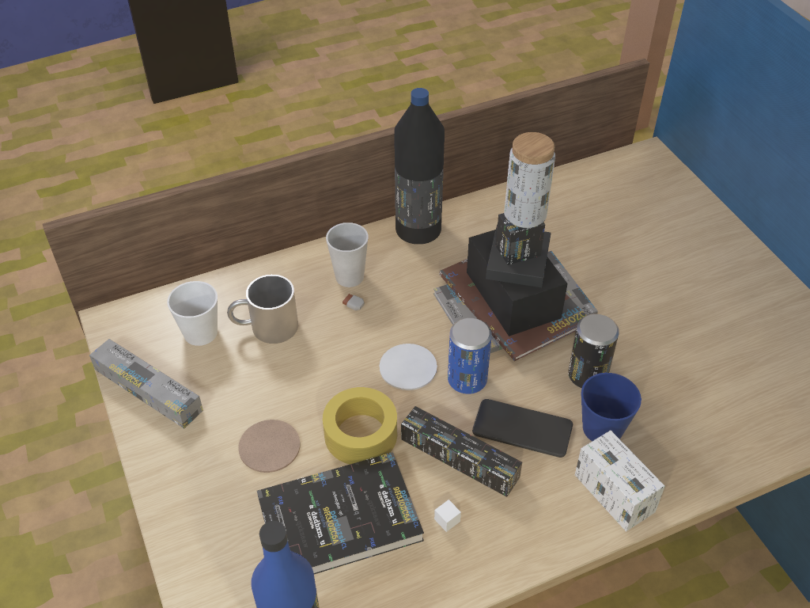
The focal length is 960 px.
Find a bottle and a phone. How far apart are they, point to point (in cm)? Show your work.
Bottle: at (418, 171), depth: about 167.8 cm
Phone: at (523, 427), depth: about 151.6 cm
Offset across the image: about 45.9 cm
Depth offset = 167.8 - 151.6 = 16.2 cm
Distance = sqrt(offset across the image^2 + depth offset^2) = sqrt(45.9^2 + 16.2^2) = 48.7 cm
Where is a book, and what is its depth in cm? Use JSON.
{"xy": [345, 513], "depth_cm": 139.7}
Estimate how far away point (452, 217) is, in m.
1.860
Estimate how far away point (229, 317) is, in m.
1.625
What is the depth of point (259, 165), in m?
1.784
